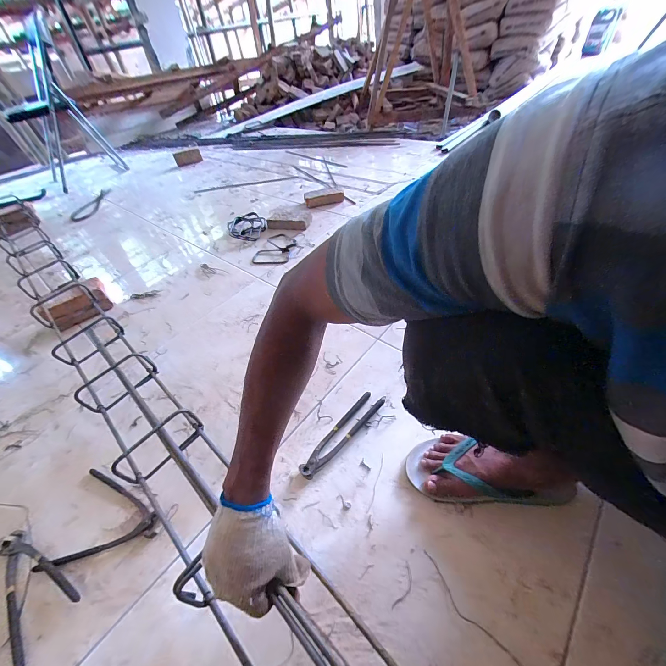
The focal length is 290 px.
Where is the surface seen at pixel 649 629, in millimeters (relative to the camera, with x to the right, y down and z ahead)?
(400, 374, 370)

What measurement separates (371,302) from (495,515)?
1.550ft

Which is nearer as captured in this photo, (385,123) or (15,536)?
(15,536)

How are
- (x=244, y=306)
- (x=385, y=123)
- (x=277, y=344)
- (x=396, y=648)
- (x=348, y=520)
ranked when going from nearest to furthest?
(x=277, y=344) → (x=396, y=648) → (x=348, y=520) → (x=244, y=306) → (x=385, y=123)

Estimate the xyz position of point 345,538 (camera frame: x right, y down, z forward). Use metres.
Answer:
(0.020, 0.343, 0.491)

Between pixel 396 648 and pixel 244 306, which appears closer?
pixel 396 648

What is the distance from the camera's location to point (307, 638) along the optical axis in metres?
0.327

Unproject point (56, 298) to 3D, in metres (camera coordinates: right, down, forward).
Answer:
(-0.800, -0.099, 0.849)

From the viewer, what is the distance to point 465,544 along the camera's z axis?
1.524 feet

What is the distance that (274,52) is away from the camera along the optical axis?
173.7 cm

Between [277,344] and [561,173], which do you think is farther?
[277,344]

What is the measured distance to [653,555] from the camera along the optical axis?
1.329 ft

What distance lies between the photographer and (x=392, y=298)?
0.205 metres

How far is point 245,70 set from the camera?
201.5 cm

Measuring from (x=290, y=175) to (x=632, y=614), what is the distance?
70.55 inches

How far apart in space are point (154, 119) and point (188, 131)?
213 millimetres

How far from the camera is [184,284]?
1008mm

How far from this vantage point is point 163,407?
70.3cm

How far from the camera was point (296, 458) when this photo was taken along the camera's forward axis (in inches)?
23.22

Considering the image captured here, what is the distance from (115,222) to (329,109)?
1.830 m

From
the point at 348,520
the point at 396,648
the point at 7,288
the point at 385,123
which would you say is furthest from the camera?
the point at 385,123

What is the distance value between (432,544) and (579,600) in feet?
0.636

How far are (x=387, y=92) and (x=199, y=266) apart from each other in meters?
2.230
